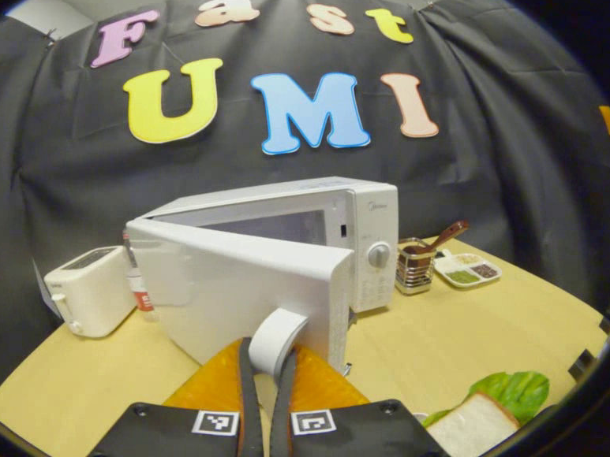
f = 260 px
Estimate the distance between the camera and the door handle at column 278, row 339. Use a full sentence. Judging by eye, the door handle at column 278, row 339 is 5.1 inches from the camera.
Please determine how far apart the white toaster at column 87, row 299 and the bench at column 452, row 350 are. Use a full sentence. distance from the white toaster at column 87, row 299 to the bench at column 452, row 350 is roughly 27.1 inches
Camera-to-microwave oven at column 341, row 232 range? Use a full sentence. Seen from the camera, the microwave oven at column 341, row 232 lies at a depth of 16.5 inches.
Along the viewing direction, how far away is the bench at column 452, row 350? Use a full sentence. Relative to the camera, the bench at column 452, row 350 sits at a depth of 12.8 inches.
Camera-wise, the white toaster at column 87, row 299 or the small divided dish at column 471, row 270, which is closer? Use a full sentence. The nearer to the camera, of the white toaster at column 87, row 299 and the small divided dish at column 471, row 270, is the white toaster.
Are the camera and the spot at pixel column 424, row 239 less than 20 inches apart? No
